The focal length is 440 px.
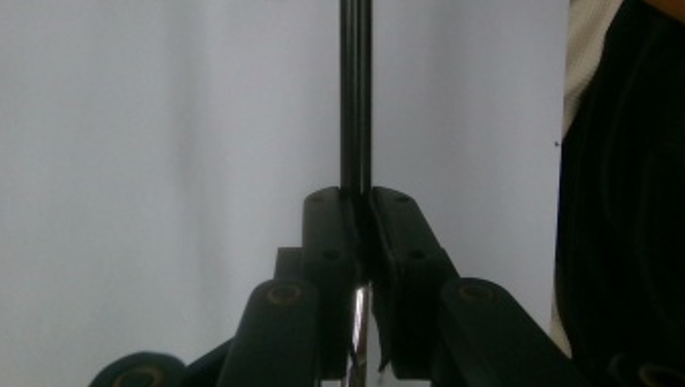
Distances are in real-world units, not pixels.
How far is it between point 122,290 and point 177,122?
6.6 centimetres

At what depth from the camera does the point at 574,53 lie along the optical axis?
0.885ft

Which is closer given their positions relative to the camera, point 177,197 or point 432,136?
point 177,197

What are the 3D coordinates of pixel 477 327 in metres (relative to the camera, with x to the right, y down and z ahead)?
(0.019, 0.019, 0.063)

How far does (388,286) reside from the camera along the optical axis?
0.078 m

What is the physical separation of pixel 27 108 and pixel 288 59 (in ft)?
0.324

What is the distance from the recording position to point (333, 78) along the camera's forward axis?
7.00 inches

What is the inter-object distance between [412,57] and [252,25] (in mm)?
67

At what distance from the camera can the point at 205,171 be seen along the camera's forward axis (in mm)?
165

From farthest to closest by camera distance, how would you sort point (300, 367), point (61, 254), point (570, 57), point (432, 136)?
point (570, 57), point (432, 136), point (61, 254), point (300, 367)

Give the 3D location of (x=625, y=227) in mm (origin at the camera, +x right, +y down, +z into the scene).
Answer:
(156, 19, 251)

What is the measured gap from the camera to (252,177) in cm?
16.8

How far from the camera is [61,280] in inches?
5.94

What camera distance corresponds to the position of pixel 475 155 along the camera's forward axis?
7.36 inches

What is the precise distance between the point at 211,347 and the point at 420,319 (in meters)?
0.110

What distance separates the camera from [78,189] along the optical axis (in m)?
0.155

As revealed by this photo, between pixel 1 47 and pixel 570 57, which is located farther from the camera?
pixel 570 57

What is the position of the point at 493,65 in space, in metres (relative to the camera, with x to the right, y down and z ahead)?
(0.064, -0.055, 0.192)

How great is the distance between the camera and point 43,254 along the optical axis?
5.92 inches

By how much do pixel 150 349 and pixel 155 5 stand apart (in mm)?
130

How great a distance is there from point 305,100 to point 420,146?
51 millimetres

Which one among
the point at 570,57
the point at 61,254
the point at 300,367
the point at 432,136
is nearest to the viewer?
the point at 300,367
